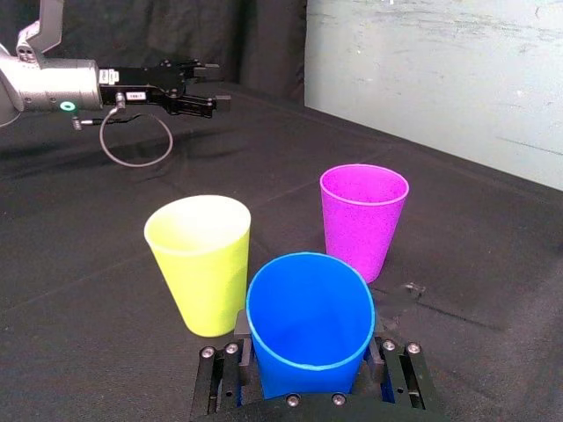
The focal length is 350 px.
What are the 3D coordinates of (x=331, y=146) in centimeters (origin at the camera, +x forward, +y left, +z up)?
(52.5, -7.0, 10.6)

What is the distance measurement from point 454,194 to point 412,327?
216 mm

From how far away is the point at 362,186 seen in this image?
0.941ft

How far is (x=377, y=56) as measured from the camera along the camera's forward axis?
841 millimetres

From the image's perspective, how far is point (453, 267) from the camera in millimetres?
294

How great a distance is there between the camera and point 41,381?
0.210 metres

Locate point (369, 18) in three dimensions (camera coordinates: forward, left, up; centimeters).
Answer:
(82.7, -20.2, 47.7)

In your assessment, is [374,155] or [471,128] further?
[471,128]

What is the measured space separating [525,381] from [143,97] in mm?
444

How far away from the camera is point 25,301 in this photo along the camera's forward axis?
0.869 ft

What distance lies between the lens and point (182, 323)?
248 mm

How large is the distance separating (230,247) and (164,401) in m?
0.100

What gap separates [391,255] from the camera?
309 millimetres

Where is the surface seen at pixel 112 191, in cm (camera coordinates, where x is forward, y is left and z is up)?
(41.2, 20.6, 3.0)

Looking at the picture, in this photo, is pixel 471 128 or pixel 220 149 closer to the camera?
pixel 220 149

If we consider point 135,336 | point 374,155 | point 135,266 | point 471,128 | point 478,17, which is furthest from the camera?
point 471,128

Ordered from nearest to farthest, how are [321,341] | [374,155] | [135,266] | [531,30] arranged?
[321,341] → [135,266] → [374,155] → [531,30]

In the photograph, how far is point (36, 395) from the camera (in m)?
0.203

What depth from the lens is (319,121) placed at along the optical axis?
623mm

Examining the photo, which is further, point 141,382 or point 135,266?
point 135,266

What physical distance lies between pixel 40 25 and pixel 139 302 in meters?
0.289

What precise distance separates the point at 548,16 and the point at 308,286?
2.187 ft

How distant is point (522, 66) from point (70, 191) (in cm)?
74.4
